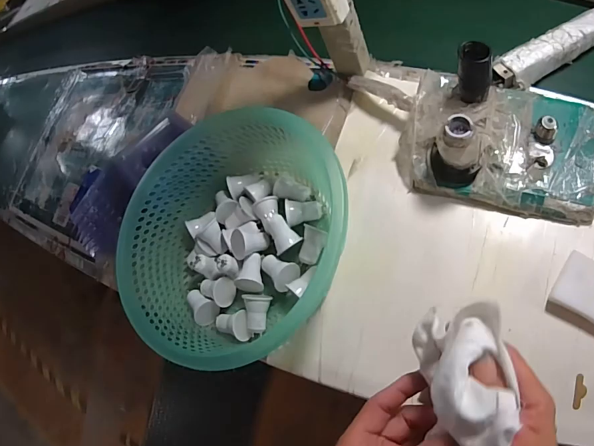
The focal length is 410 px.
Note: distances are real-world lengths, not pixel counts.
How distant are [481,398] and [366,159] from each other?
13.39 inches

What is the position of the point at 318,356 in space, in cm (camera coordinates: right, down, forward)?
(2.0, 14.3, 42.7)

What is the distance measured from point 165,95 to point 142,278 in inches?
15.17

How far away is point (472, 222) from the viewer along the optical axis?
418 mm

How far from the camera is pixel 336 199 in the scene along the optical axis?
37.1 cm

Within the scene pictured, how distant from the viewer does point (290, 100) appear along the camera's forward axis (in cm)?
57.0

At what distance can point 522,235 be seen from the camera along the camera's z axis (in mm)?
392

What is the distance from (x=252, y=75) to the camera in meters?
0.629

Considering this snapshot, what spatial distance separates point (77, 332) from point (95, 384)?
259 millimetres

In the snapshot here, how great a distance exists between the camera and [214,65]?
66.9 cm

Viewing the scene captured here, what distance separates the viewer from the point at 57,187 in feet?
2.459

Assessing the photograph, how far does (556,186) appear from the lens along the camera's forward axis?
378mm

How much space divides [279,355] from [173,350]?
0.405ft

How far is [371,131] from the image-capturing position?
506 millimetres

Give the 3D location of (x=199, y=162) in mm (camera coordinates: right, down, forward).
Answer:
(-127, -77, 513)

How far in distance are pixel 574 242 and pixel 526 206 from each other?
69mm

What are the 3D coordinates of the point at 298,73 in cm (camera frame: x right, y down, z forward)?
(-0.5, -22.4, 59.2)
